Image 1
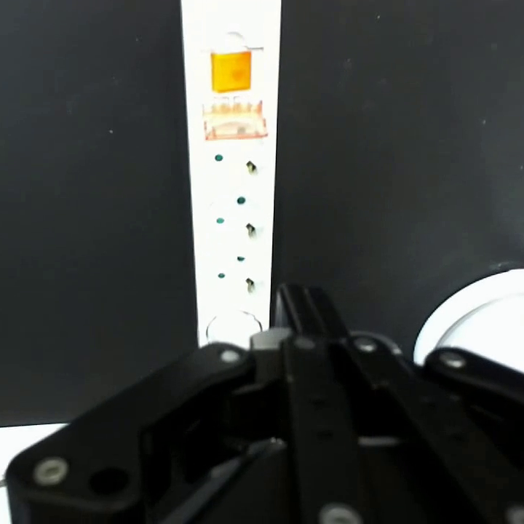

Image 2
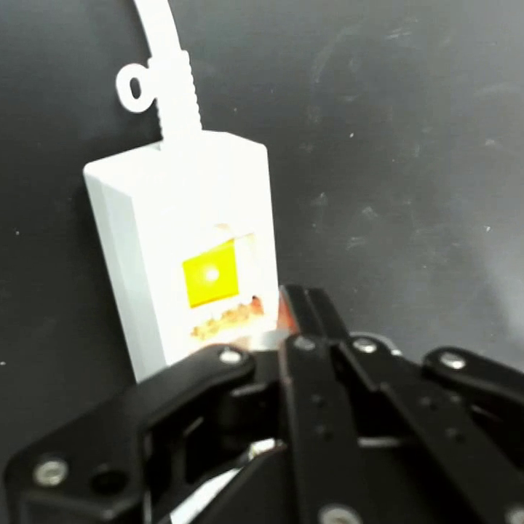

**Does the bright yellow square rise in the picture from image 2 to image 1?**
Yes.

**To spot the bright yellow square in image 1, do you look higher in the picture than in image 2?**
Yes.

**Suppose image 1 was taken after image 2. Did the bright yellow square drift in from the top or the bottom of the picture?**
The bottom.

